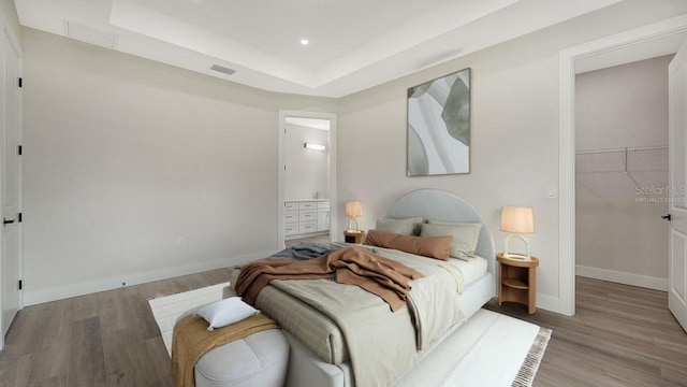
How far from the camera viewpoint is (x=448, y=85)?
343 cm

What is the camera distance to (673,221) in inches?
99.3

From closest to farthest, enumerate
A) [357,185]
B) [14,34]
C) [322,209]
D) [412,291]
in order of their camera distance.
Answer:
[412,291] → [14,34] → [357,185] → [322,209]

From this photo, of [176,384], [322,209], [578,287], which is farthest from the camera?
[322,209]

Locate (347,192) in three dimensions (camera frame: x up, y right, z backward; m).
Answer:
(0.01, 0.06, -4.80)

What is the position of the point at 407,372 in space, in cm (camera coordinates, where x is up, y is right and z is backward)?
(-116, 41, -183)

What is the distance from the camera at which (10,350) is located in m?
2.06

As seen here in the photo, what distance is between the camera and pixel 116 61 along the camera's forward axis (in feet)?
10.9

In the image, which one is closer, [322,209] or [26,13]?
[26,13]

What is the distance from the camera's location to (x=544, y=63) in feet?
9.04

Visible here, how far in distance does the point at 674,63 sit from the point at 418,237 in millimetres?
2727

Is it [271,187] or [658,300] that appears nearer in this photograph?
[658,300]

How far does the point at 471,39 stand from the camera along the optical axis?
2936 millimetres

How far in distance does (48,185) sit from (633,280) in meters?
6.61

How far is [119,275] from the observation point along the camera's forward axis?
3.37 meters

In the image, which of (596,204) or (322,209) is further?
(322,209)

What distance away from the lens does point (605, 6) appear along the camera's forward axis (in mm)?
2438

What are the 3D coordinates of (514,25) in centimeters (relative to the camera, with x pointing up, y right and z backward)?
(160, 163, -269)

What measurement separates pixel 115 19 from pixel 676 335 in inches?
221

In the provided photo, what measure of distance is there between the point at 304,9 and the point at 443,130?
2.07 m

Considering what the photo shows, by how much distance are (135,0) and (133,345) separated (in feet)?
10.1

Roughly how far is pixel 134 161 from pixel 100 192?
0.50 m

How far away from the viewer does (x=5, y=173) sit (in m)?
2.29
